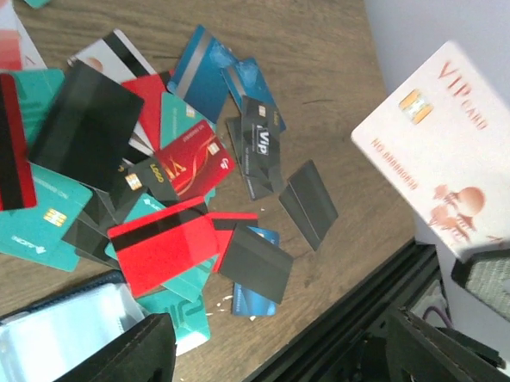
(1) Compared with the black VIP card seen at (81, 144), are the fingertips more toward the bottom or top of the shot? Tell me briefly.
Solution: The fingertips are closer to the bottom edge than the black VIP card seen at (81, 144).
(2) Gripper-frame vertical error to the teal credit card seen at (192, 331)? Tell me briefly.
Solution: Move the gripper 5.5in down.
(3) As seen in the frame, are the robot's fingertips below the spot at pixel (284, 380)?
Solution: No.
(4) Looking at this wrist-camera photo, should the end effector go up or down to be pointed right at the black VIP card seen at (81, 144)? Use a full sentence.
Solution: The gripper, to aim squarely at the black VIP card seen at (81, 144), must move in the image up.
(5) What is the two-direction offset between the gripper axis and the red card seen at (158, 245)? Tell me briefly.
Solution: Shift 3.8in to the left and 2.6in down.
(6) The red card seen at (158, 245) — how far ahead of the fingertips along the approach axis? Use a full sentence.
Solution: Depth-wise, along the approach, the red card seen at (158, 245) lies in front of the fingers by 6.2in.
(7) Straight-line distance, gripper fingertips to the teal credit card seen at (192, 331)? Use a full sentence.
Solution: The teal credit card seen at (192, 331) sits 8.3in from the gripper's fingertips.
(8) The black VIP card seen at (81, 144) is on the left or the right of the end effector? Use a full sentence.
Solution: Aligning the TCP with the black VIP card seen at (81, 144) requires a shift to the left.
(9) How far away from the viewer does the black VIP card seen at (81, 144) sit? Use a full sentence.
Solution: The depth at the black VIP card seen at (81, 144) is 9.2in.
